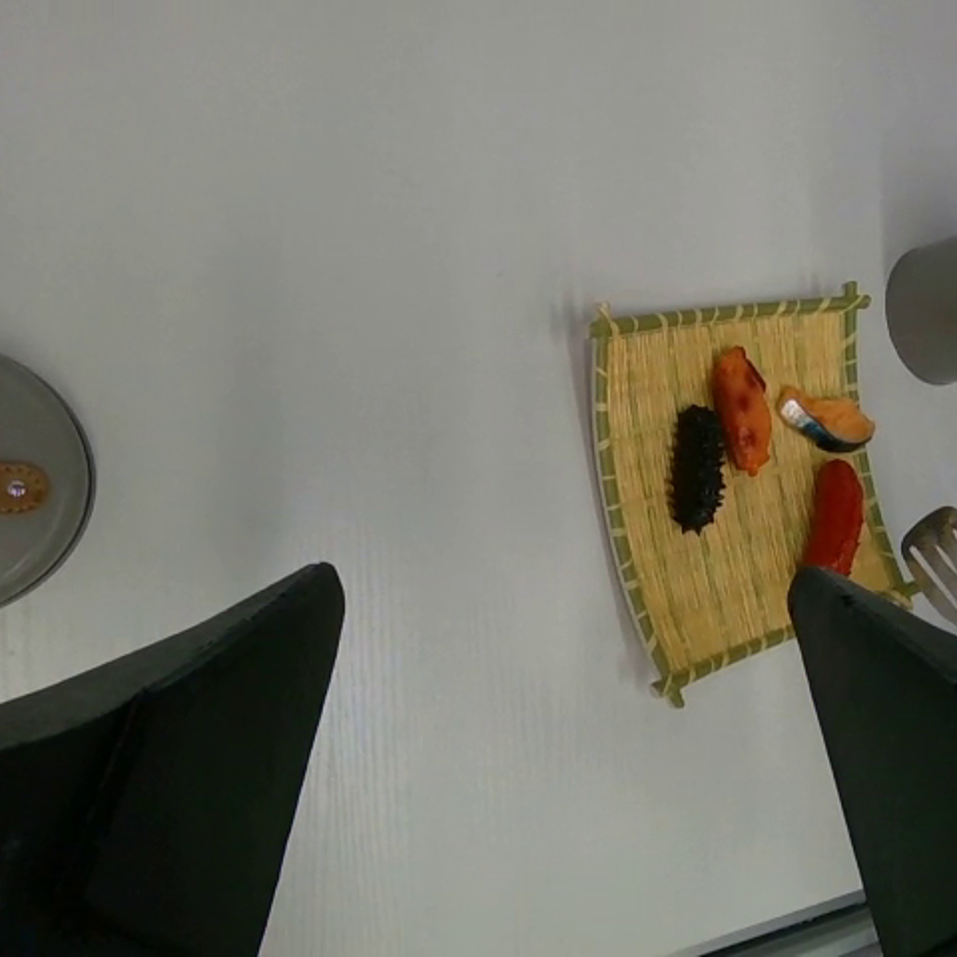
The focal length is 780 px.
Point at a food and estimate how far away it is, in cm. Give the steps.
Location: (734, 379)
Opposite edges: (731, 350), (755, 475)
Apparent span = √((755 − 731)² + (475 − 350)²) = 127 px
True span ≈ 7.6 cm
Distance = focal length × true span ÷ apparent span = 780 × 7.6 ÷ 127 = 46.7 cm
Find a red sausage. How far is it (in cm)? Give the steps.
Location: (838, 493)
Opposite edges: (814, 512), (861, 520)
Apparent span = √((861 − 814)² + (520 − 512)²) = 48 px
True span ≈ 3.0 cm
Distance = focal length × true span ÷ apparent span = 780 × 3.0 ÷ 48 = 48.8 cm
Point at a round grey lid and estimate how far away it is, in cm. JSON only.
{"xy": [0, 413], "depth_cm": 29.0}
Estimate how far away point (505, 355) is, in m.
0.410
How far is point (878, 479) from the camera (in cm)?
54.6
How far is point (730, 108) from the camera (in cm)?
49.8
